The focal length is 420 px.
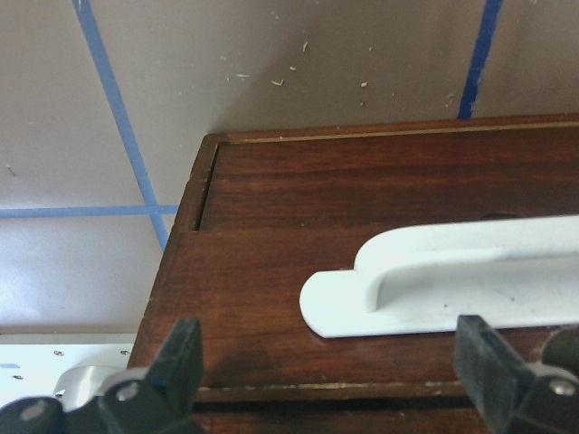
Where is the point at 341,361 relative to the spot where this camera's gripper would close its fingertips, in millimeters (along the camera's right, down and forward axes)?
(6, 18, 7)

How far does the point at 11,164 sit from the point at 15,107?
0.05 meters

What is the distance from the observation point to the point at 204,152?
11.12 inches

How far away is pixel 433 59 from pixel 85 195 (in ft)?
0.93

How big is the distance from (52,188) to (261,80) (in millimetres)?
196

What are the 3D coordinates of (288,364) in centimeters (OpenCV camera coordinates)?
(-0.3, 5.9, 16.7)

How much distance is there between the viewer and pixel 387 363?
0.537ft

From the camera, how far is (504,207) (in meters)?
0.23

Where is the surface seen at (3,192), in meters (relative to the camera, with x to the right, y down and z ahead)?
(-0.239, -0.020, 0.343)

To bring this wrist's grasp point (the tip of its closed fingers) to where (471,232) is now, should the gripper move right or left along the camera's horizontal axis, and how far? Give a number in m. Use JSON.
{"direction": "right", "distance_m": 0.053}

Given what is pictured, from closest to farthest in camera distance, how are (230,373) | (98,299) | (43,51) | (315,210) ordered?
(230,373) → (315,210) → (43,51) → (98,299)

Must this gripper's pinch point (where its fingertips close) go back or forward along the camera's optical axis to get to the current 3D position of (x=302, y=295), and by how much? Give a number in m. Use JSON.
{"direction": "forward", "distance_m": 0.025}

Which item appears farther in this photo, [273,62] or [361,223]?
[273,62]

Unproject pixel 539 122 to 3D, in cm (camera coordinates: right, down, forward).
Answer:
(16.3, -6.3, 28.2)

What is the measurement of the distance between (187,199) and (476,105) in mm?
201

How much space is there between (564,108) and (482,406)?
0.809 ft

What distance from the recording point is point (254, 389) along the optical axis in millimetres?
160

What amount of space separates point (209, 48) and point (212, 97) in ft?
0.11

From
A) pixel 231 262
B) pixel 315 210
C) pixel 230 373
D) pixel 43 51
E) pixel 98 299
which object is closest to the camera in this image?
pixel 230 373

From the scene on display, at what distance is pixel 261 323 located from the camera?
182mm

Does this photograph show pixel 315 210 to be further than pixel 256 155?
No

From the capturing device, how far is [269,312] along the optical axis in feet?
0.61

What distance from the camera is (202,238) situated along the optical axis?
0.22m

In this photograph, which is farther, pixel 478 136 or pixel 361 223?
pixel 478 136

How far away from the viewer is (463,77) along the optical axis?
27.3 centimetres

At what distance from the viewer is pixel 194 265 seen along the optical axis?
8.20 inches

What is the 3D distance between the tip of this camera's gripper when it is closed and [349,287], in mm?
25
